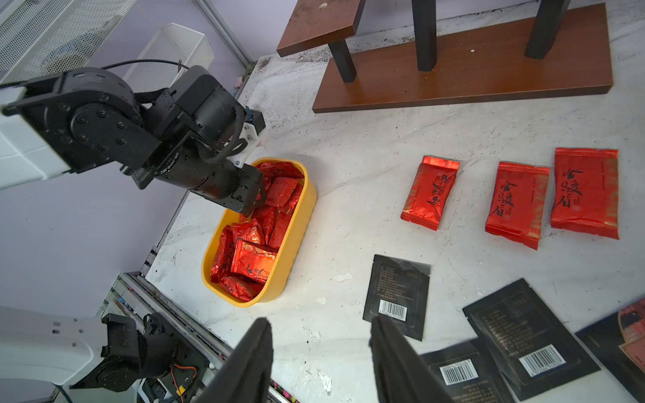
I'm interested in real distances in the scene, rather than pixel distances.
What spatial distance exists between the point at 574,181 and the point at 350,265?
301 millimetres

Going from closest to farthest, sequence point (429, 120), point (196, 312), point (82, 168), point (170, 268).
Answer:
point (82, 168)
point (429, 120)
point (196, 312)
point (170, 268)

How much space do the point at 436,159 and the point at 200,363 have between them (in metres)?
0.518

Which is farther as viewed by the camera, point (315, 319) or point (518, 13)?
point (518, 13)

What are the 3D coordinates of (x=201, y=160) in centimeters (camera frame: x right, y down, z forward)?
(-14.2, -4.5, 26.9)

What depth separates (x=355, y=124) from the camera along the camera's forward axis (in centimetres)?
48.3

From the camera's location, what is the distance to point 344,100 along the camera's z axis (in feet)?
1.646

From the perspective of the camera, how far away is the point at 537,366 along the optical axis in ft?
0.824

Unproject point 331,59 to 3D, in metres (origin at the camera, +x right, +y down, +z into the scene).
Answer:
(0.022, -0.332, 0.576)

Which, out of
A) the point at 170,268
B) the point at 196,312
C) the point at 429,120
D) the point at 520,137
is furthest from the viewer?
the point at 170,268

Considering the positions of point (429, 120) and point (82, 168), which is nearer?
point (82, 168)

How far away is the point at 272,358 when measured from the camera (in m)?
0.101

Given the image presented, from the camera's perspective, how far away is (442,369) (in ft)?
0.926

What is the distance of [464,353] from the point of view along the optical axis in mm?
279

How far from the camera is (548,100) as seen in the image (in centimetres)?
34.5

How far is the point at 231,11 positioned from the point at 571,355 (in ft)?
3.106

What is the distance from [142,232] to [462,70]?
0.840 meters

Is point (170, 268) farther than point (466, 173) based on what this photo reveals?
Yes

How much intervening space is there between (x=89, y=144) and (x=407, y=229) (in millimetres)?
374

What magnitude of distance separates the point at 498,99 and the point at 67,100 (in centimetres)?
52.2

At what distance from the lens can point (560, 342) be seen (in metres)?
0.250

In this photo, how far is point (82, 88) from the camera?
0.573ft

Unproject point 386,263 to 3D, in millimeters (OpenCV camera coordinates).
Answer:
(94, 86, 351)
